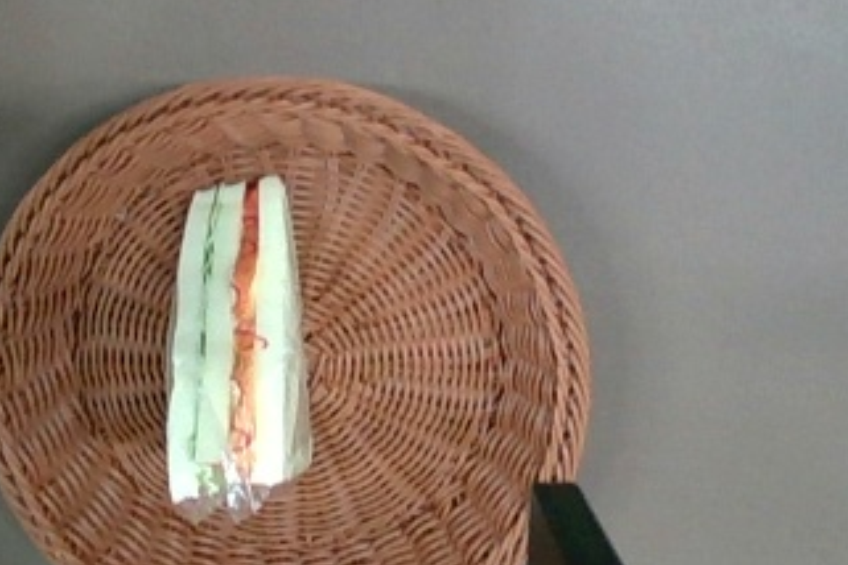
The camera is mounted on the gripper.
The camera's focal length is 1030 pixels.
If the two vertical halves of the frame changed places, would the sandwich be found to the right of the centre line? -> yes
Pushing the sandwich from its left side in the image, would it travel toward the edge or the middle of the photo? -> the middle
